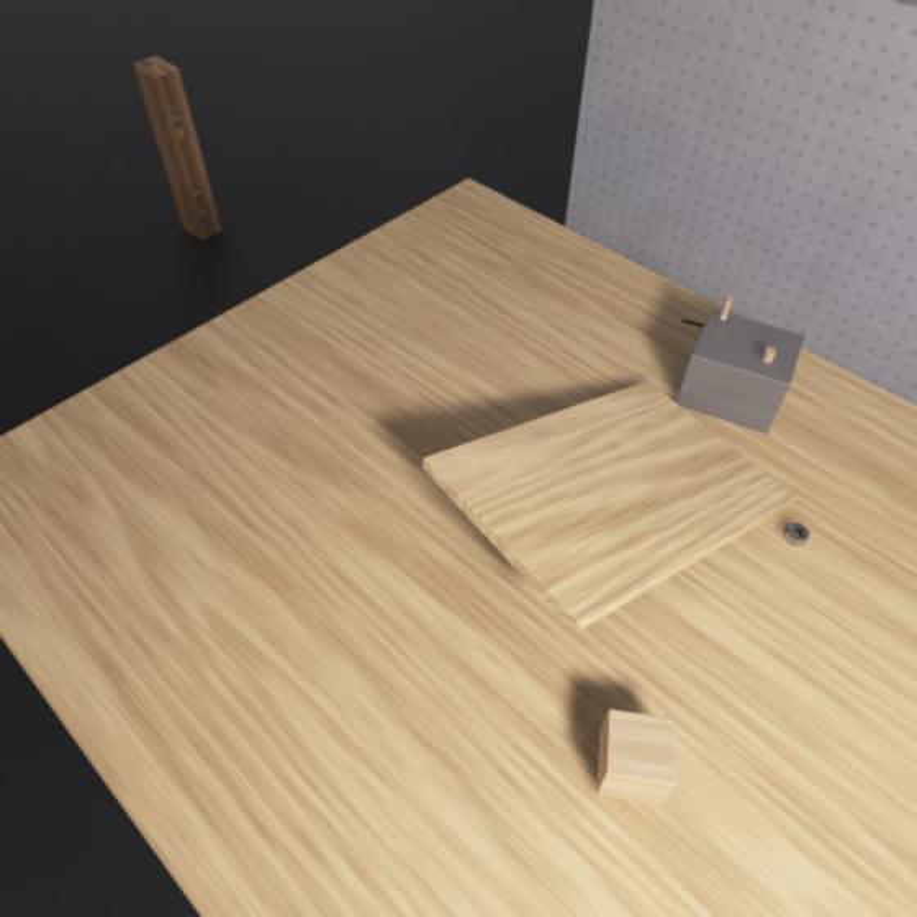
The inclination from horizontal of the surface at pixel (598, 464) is 15°.
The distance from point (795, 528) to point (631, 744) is 23.6 cm.
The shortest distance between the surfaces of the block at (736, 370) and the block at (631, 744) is 29.1 cm.
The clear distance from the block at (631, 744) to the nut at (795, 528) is 19.0 cm.
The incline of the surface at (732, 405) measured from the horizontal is 90°.
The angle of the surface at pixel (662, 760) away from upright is 90°.
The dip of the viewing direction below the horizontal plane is 50°.
